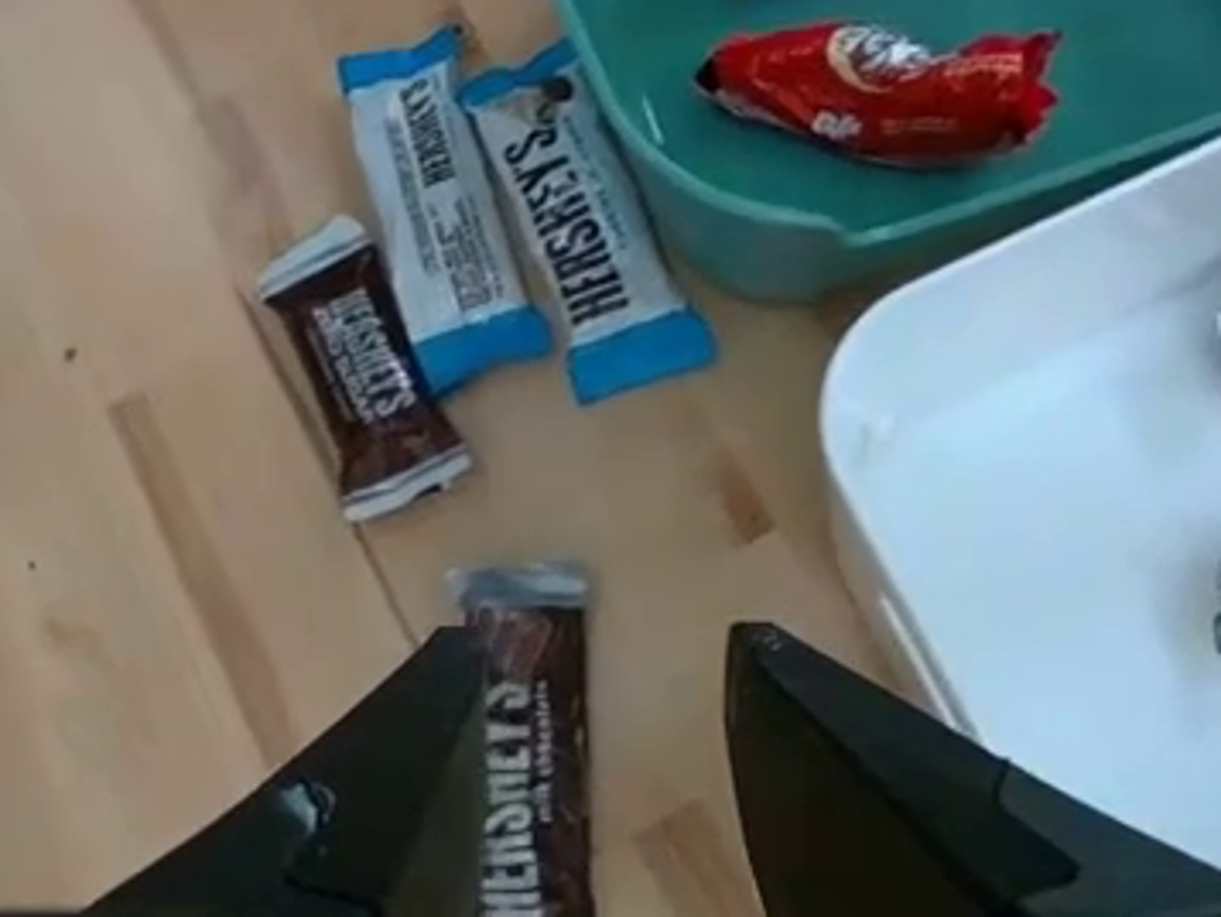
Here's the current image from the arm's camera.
Considering the location of the white plastic bin at pixel column 1055, row 449, what displacement along the camera's left/right, up/down and forward/back would the red candy at pixel column 911, row 107 need to reach it? Answer: right: 32 mm; down: 75 mm; forward: 0 mm
Is the red candy over 14 mm wide? Answer: yes
